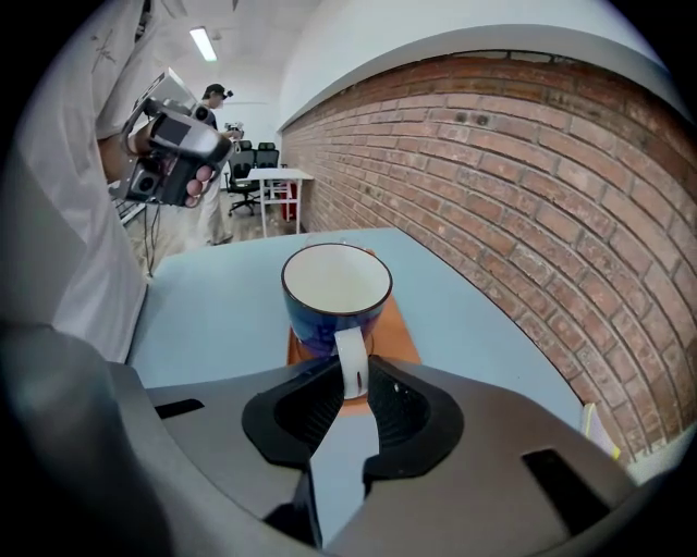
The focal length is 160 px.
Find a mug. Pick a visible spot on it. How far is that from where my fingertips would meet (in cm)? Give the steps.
Where the fingertips would meet: pixel (346, 356), depth ~ 10.7 cm
Mug: pixel (325, 313), depth ~ 10.2 cm
Ahead = object depth - fingertip depth = 10.2 - 10.7 = -0.5 cm
Right of the fingertips ~ -1.3 cm
Down from the fingertips ~ -3.1 cm
Straight-line distance = sqrt(ahead**2 + right**2 + down**2) = sqrt((-0.5)**2 + (-1.3)**2 + (-3.1)**2) = 3.4 cm
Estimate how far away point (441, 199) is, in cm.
46.0
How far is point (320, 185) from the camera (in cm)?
129.6
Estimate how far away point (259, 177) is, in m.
1.204
